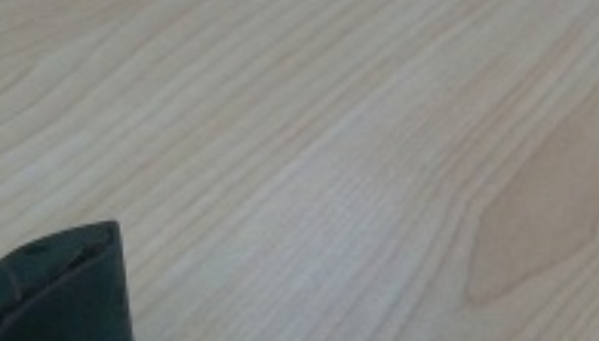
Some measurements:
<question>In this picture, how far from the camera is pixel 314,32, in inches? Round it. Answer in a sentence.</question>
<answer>Pixel 314,32 lies at roughly 8 in from the camera.</answer>
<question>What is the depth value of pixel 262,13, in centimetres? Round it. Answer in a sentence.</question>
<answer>The distance between the lens and pixel 262,13 is 20 cm.</answer>
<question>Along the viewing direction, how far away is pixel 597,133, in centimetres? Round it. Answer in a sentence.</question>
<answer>Looking through the camera, pixel 597,133 is about 16 cm away.</answer>
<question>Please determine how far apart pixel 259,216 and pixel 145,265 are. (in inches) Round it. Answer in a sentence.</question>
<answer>Going straight from pixel 259,216 to pixel 145,265 covers 1 in.</answer>
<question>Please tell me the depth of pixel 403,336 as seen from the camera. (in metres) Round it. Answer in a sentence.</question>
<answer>The z-distance from the camera to pixel 403,336 is 0.13 m.</answer>
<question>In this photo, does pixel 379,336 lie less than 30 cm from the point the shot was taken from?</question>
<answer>yep</answer>
